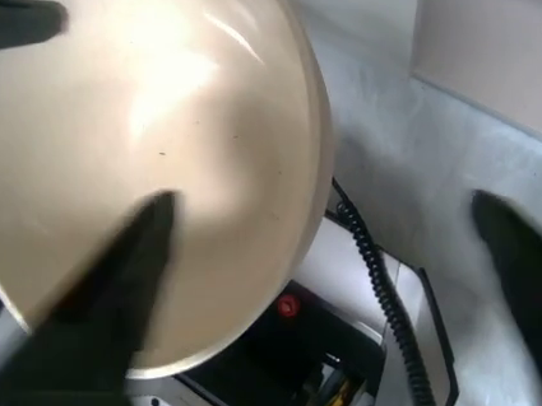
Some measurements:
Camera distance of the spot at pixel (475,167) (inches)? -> It's roughly 25.2 inches from the lens.
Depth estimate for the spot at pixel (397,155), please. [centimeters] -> Its depth is about 68.2 centimeters.
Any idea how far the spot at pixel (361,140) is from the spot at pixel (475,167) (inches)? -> About 7.3 inches.
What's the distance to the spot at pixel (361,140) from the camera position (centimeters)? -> Maybe 70.2 centimeters.
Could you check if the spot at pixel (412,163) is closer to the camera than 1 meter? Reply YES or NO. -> YES
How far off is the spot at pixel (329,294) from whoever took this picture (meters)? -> The depth is 0.554 meters.
